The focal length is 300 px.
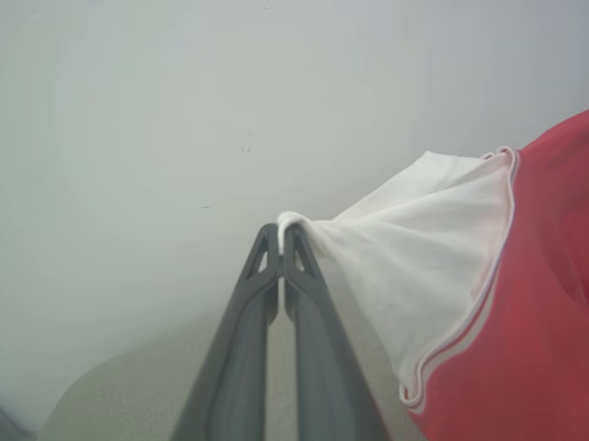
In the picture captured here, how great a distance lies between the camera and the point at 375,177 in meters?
0.65

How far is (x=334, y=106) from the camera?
579 mm

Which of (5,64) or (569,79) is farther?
(569,79)

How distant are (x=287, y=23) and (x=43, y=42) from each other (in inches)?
15.84

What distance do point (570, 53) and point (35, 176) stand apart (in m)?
1.12

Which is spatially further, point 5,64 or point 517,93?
point 517,93

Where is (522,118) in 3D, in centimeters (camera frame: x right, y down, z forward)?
(51.6, -23.1, 66.3)

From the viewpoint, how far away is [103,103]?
1.659ft

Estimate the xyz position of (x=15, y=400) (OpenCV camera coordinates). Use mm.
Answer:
(-668, 436, 691)

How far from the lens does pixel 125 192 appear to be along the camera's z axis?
0.56 m

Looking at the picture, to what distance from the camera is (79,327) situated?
0.65 meters

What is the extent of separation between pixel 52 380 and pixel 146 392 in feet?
1.54

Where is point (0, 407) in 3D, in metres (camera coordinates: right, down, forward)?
(-0.690, 0.443, 0.670)

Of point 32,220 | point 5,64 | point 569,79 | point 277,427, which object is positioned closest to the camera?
point 277,427

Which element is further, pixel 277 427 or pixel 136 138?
pixel 136 138

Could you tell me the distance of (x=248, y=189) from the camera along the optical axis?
0.61m

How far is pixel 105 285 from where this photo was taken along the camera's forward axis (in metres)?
0.62

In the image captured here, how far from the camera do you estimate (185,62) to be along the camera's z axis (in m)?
0.51

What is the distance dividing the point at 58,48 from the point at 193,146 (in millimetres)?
260

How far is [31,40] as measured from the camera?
17.76 inches

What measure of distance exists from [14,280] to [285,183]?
0.58 metres

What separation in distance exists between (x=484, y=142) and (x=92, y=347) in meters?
1.00

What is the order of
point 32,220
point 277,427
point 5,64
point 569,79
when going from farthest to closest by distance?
1. point 569,79
2. point 32,220
3. point 5,64
4. point 277,427
